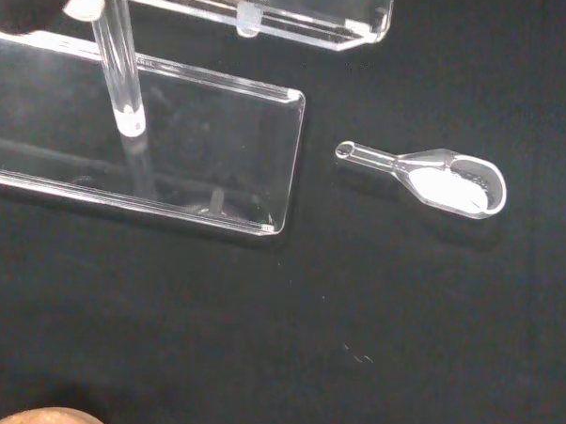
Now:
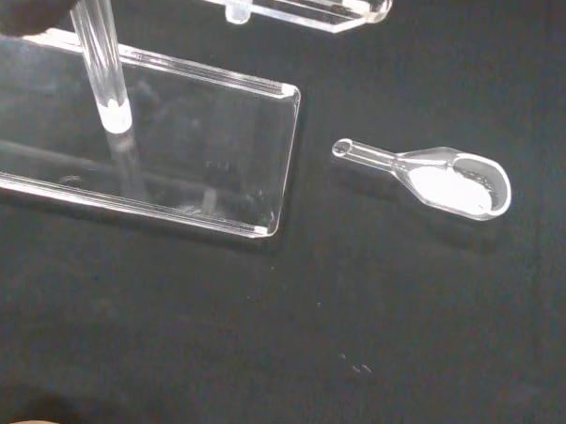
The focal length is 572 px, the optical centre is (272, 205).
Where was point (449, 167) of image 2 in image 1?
[447, 168]
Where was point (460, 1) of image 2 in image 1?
[458, 8]
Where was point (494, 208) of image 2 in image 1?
[489, 207]
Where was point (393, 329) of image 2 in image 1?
[393, 322]
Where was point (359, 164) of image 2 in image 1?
[361, 165]
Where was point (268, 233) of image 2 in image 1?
[274, 231]
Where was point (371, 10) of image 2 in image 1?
[371, 31]
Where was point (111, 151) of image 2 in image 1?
[125, 154]
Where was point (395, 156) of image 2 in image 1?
[395, 158]
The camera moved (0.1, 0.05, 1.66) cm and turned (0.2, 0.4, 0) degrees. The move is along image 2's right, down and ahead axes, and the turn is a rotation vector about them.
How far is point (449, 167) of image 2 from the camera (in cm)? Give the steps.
In image 1: (447, 168)
Lens distortion: small
With the camera's turn undone = (447, 168) rotated by (-0.2, -0.4, 0) degrees = (443, 170)
Shift in x = 443 - 449 = -6 px, too small to triangulate
Estimated depth ~ 32.9 cm
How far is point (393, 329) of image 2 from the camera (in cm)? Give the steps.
In image 1: (393, 322)
Lens distortion: small
With the camera's turn undone = (393, 322) rotated by (-0.2, -0.4, 0) degrees = (389, 324)
Shift in y = 324 - 329 = -5 px, too small to triangulate
Estimated depth ~ 31.5 cm
